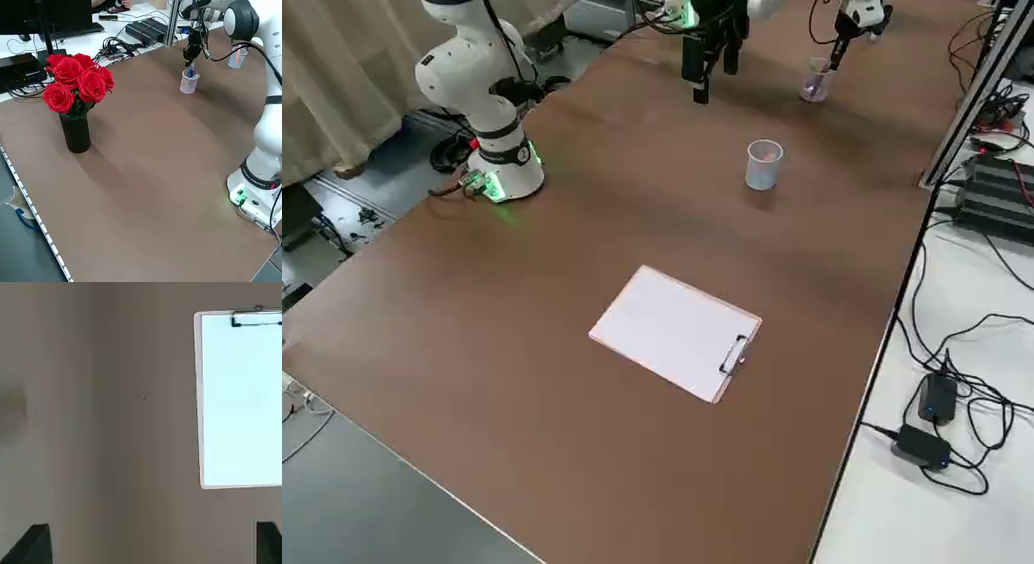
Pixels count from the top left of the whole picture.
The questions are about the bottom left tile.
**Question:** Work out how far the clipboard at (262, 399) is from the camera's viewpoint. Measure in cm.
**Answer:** ~58.5 cm

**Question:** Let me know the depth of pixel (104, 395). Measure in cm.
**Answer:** ~61.3 cm

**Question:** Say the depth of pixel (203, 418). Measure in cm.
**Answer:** ~60.1 cm

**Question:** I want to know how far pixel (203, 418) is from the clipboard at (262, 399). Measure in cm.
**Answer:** ~10.6 cm

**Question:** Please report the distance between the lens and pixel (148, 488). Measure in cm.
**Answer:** ~63.1 cm

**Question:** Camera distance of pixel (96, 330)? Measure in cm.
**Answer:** ~59.8 cm

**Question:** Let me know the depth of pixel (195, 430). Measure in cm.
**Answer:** ~60.6 cm

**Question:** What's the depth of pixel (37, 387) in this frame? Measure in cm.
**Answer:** ~62.4 cm

